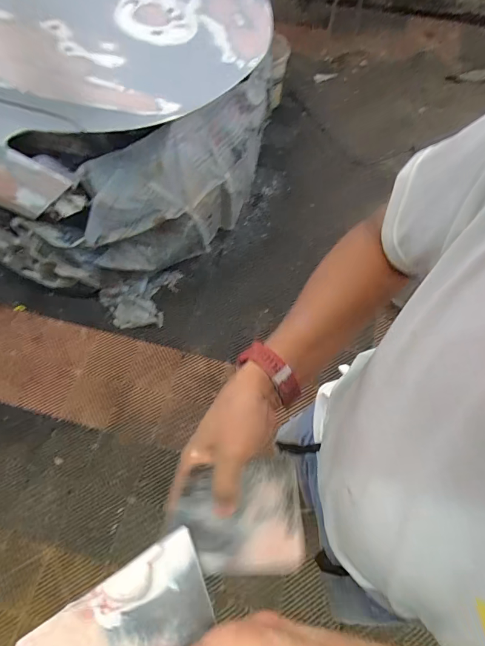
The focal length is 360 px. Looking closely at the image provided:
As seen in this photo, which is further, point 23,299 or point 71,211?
point 23,299

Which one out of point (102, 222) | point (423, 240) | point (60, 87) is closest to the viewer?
point (423, 240)

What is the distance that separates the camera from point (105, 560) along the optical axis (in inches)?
47.79

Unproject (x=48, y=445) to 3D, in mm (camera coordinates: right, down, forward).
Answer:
(-764, 483, 1401)

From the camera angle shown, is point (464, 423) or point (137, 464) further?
point (137, 464)

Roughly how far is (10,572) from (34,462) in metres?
0.348

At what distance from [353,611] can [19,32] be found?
159.9 cm

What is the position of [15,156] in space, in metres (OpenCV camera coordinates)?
(-0.631, -0.462, 0.990)

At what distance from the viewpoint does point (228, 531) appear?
1.087ft

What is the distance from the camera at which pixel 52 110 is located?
1.003 metres

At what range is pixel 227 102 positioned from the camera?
4.093 feet

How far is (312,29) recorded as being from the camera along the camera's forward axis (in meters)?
2.280

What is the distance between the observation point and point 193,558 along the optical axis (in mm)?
313

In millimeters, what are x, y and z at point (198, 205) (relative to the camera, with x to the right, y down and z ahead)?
(-163, -436, 1325)

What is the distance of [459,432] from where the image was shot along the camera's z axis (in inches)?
9.18

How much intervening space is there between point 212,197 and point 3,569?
4.923 feet

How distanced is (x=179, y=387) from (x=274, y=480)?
1.185 m

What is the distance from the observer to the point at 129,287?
1664mm

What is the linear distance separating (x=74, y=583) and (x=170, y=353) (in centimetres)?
86.1

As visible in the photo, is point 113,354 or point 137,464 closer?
point 137,464

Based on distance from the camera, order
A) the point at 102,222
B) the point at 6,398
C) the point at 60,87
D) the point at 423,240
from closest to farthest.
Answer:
the point at 423,240 < the point at 60,87 < the point at 102,222 < the point at 6,398

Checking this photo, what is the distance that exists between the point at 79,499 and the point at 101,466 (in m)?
0.127

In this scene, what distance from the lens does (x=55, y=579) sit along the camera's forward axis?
119.4 centimetres
